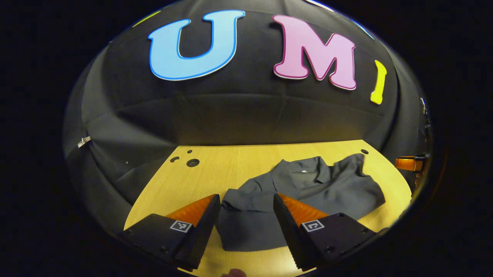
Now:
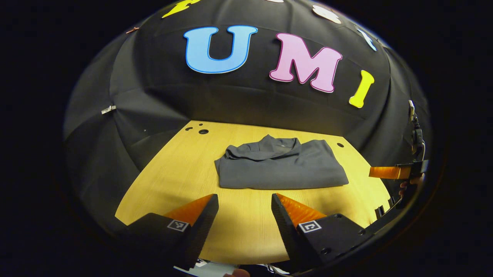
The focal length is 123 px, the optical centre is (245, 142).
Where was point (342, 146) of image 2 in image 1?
[367, 152]
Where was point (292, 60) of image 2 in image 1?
[302, 47]
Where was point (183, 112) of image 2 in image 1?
[166, 138]
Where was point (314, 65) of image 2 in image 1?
[329, 54]
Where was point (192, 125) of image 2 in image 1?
[179, 153]
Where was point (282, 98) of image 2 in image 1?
[295, 104]
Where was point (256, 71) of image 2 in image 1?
[253, 67]
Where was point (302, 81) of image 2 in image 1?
[319, 77]
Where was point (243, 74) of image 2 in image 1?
[234, 73]
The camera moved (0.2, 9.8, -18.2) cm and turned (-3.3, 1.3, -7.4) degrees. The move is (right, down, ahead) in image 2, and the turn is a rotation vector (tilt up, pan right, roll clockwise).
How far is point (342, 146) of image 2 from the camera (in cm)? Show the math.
Same point in image 1: (367, 152)
Lens distortion: too large to triangulate
Depth ~ 62.8 cm
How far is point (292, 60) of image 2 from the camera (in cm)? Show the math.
Same point in image 1: (302, 47)
Lens distortion: too large to triangulate
Depth ~ 41.4 cm
